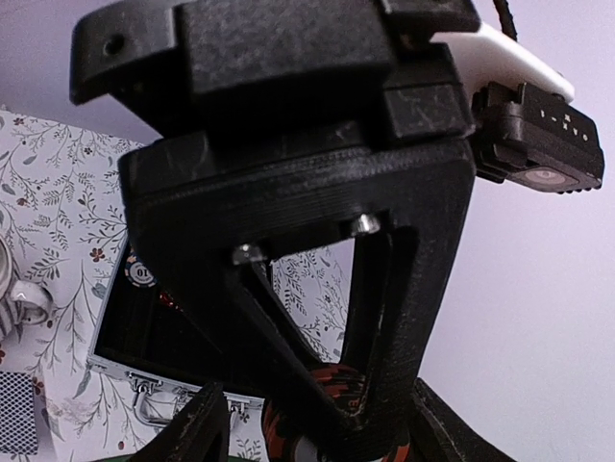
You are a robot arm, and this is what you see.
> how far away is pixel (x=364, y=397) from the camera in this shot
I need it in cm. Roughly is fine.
7 centimetres
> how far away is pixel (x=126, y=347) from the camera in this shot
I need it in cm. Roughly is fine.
26 centimetres
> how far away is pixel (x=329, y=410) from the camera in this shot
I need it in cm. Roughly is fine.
7 centimetres
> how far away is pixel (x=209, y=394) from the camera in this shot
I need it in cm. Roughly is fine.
8 centimetres
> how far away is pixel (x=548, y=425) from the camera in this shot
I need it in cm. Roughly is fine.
34 centimetres
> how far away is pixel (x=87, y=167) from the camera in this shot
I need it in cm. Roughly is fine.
37 centimetres
